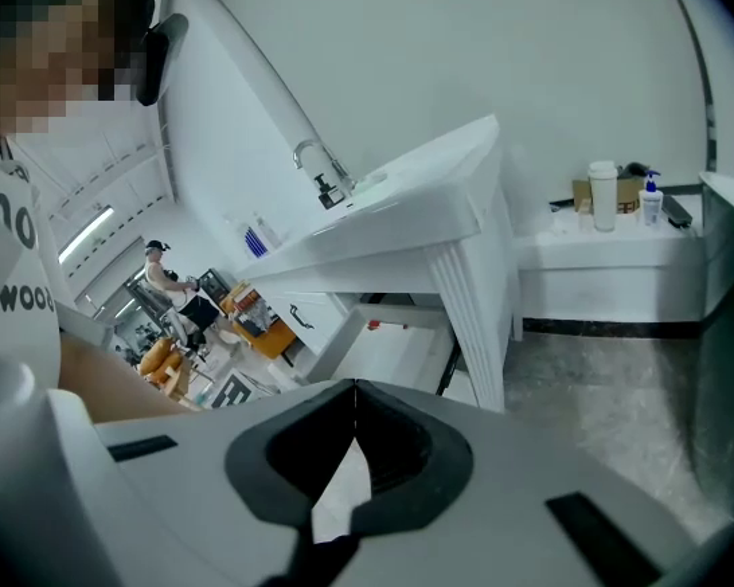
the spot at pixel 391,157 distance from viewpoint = 753 millimetres.
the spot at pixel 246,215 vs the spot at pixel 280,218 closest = The spot at pixel 246,215.
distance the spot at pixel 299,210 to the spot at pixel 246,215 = 345 millimetres.
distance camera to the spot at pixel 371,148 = 762 millimetres.
